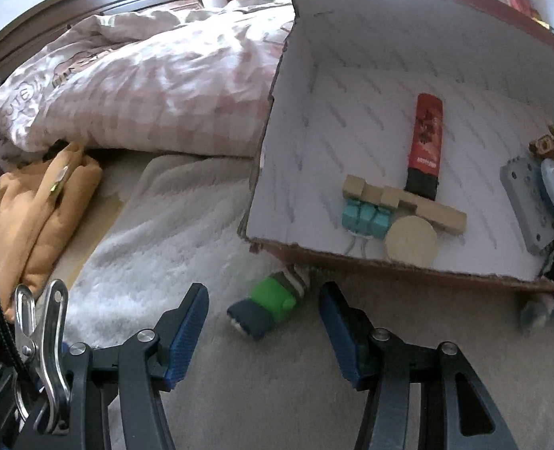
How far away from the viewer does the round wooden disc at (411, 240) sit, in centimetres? ~11.4 centimetres
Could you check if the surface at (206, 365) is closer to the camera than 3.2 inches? no
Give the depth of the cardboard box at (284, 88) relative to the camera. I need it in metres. ~0.125 metres
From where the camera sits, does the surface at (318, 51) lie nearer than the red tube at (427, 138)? no
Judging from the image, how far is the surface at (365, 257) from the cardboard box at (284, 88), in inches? ~4.1 inches
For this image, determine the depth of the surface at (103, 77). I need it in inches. ~8.9 inches
